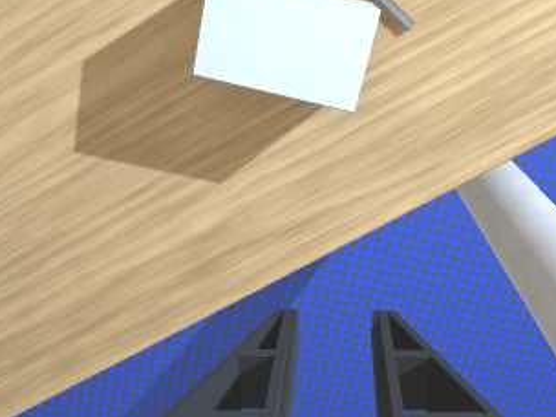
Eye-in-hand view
Give the 3D distance separating the spot at x=160, y=224 and the spot at x=112, y=74. Tell me briefly.

It comes to 114 millimetres.

From where the camera stands, is the block @ x=284, y=37 or the spot at x=478, y=289 closer? Tell me briefly.

It's the block @ x=284, y=37.

What's the z-distance of the spot at x=160, y=224 from the camera? Tell me briefly.

About 451 millimetres from the camera.

